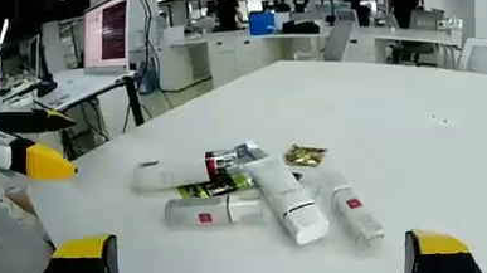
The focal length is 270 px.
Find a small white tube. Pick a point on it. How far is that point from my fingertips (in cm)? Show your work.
Where the fingertips would meet: at (282, 227), depth ≈ 12.8 cm
Small white tube: at (291, 200), depth ≈ 29.9 cm
Ahead = object depth − fingertip depth = 29.9 − 12.8 = 17.1 cm
Right of the fingertips ≈ 2.5 cm
Down from the fingertips ≈ 4.0 cm
Straight-line distance = √(ahead² + right² + down²) = √(17.1² + 2.5² + 4.0²) = 17.7 cm
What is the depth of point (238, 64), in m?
3.01
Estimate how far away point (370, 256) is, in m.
0.24
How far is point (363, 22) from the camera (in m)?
3.75
